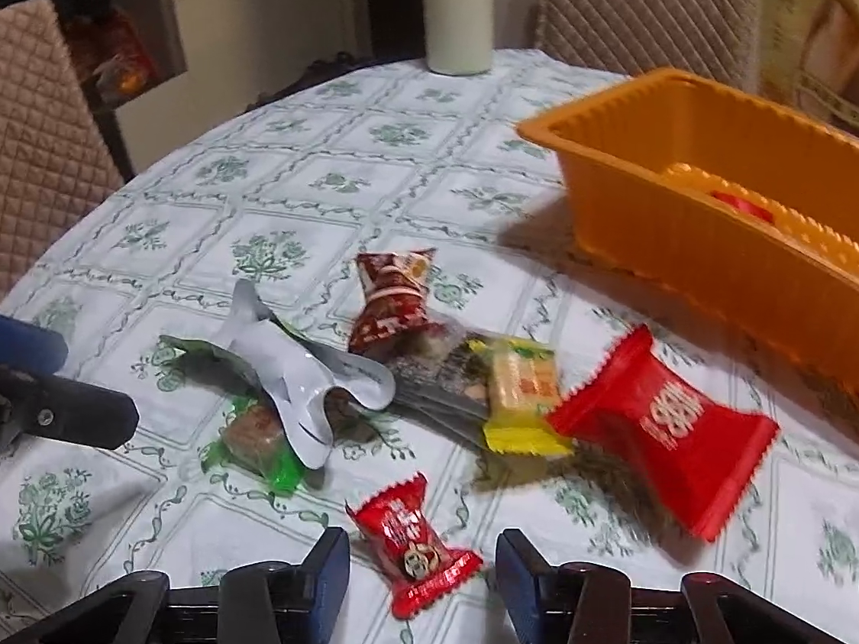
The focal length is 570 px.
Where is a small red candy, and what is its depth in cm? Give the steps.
Pixel: (424, 571)
Edges: (392, 486), (441, 596)
Span in pixels = sqrt((441 - 392)^2 + (596 - 486)^2) = 120 px
Real span ≈ 3.7 cm
Depth = focal length * real span / span in pixels = 570 * 3.7 / 120 = 17.6 cm
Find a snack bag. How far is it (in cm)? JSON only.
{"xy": [699, 450], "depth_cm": 16.3}
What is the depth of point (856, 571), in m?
0.160
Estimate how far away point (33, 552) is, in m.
0.185
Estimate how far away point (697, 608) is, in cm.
7.7
